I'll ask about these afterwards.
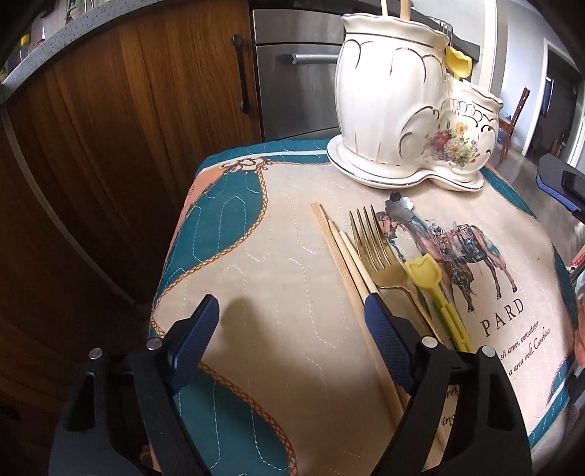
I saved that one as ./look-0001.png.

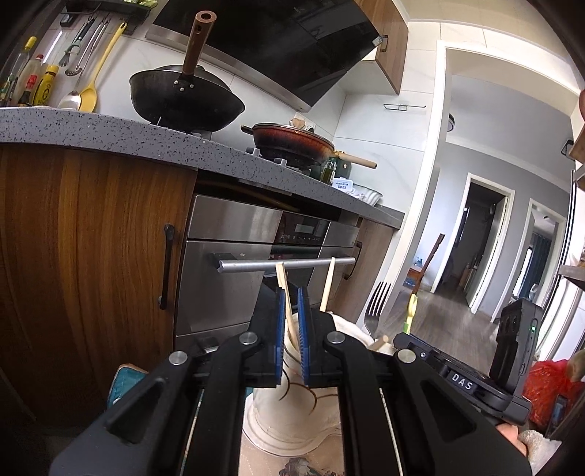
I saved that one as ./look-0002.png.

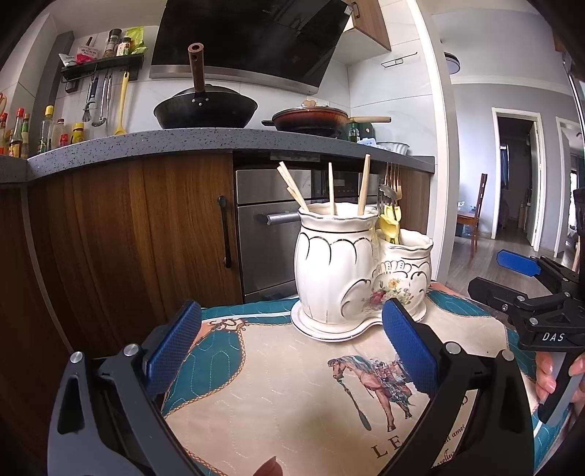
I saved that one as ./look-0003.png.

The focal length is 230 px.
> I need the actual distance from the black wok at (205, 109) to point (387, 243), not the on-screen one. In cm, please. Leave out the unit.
57.9
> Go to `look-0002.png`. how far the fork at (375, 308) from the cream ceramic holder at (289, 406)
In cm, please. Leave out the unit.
16.0
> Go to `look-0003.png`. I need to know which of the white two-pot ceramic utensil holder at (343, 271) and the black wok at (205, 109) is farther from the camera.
black wok
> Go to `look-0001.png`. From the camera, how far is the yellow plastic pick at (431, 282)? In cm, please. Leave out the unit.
12.5
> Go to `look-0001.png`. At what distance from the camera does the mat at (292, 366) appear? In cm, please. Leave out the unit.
10.3
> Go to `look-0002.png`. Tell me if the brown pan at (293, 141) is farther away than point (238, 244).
yes
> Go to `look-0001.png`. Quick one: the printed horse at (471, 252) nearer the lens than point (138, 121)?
yes
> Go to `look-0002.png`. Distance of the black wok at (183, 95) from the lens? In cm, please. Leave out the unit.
37.9
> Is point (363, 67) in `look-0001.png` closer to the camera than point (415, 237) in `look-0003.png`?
yes
